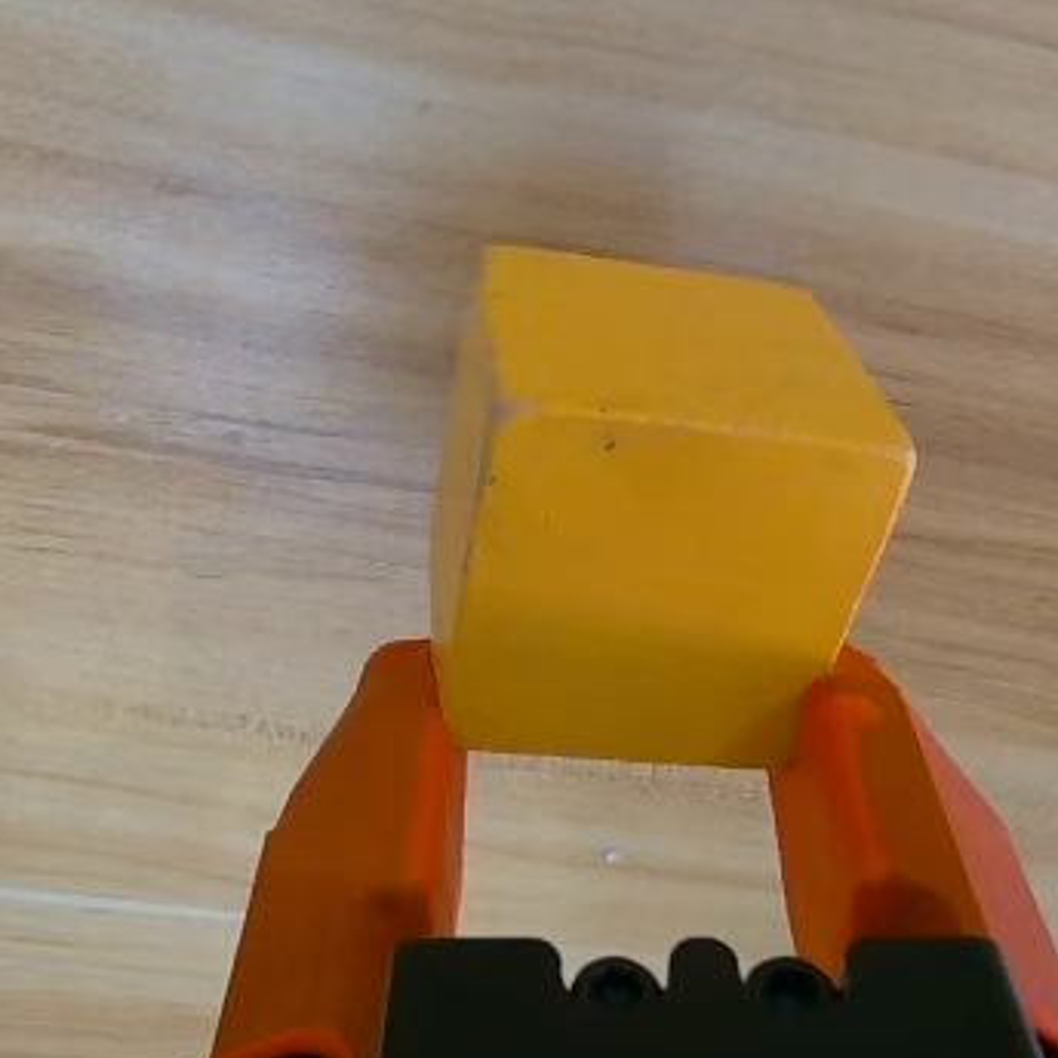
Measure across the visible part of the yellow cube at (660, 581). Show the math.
True span ≈ 5.4 cm
Edges: (637, 758), (703, 273)
Span in the image = √((703 - 637)² + (758 - 273)²) = 489 px
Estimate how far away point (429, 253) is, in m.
0.188
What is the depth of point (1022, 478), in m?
0.215
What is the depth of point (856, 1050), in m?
0.075
